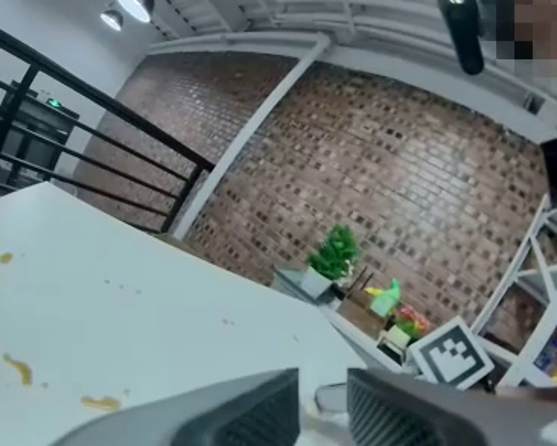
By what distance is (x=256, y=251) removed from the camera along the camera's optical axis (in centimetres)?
169.0

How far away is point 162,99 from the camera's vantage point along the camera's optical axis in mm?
3263

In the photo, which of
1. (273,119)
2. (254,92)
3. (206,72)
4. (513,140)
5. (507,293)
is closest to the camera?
(507,293)

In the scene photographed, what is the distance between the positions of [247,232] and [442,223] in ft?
4.452

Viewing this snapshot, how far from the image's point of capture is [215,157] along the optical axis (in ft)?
7.280

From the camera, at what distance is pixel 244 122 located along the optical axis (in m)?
2.175

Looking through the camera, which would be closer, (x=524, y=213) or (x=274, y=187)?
(x=524, y=213)

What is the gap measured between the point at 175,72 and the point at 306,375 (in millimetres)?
4461

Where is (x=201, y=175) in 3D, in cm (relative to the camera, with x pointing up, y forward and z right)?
(45.6, 219.0, -73.5)

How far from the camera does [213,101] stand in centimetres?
254.4

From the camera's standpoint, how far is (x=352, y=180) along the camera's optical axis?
4.936 ft

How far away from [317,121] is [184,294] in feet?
5.756

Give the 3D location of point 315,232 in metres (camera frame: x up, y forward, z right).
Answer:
(-0.059, 1.521, 0.249)

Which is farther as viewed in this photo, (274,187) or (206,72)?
(206,72)

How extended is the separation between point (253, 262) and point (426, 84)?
1905 millimetres

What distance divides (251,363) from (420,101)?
6.303ft

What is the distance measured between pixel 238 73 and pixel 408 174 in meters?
2.264

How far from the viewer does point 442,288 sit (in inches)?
41.90

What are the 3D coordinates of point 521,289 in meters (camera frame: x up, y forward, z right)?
(-0.337, 0.826, 1.349)

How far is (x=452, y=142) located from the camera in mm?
1251

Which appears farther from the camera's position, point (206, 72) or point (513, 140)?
point (206, 72)

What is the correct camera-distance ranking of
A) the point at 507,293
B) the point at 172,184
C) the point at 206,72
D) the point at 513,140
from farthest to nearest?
the point at 206,72 > the point at 172,184 > the point at 513,140 > the point at 507,293

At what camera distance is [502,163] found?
105.6cm
